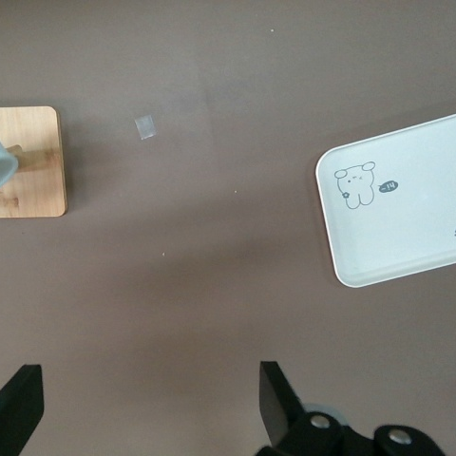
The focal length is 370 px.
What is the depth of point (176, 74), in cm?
51.3
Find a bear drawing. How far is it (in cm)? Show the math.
Pixel: (356, 180)
Endpoints: (354, 167), (364, 204)
Size in the image = sqrt((364 - 354)^2 + (204 - 167)^2) = 38 px
Physical size ≈ 5.9 cm
Depth = focal length * physical size / size in the image = 370 * 5.9 / 38 = 57.4 cm
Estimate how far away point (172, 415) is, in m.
0.636
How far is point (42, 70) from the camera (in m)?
0.516
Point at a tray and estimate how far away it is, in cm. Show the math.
Pixel: (398, 190)
Endpoints: (392, 132), (426, 270)
Size in the image = sqrt((426 - 392)^2 + (270 - 132)^2) = 142 px
Physical size ≈ 21.9 cm
Depth = focal length * physical size / size in the image = 370 * 21.9 / 142 = 57.1 cm
